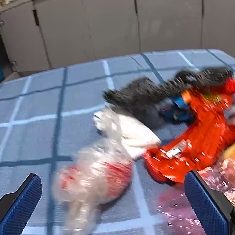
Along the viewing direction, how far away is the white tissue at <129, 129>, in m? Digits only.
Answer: 0.251
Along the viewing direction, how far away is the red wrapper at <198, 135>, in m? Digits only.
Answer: 0.219
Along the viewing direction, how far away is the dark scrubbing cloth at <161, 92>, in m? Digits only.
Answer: 0.254
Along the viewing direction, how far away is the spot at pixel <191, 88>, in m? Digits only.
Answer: 0.272
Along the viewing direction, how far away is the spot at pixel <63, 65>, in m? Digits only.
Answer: 1.544
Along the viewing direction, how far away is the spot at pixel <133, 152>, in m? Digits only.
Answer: 0.231
